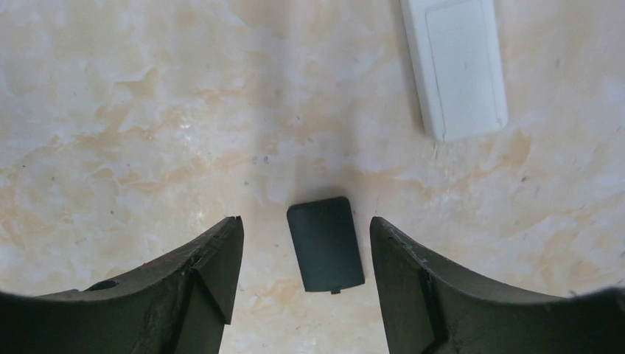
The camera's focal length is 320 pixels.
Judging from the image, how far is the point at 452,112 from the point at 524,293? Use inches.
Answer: 4.0 in
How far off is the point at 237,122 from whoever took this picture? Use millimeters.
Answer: 184 mm
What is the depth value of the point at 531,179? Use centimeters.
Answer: 17.4 cm
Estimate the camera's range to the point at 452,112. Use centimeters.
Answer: 15.0 cm
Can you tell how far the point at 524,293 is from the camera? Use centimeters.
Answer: 6.7 cm
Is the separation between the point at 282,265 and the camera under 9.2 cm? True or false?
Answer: false
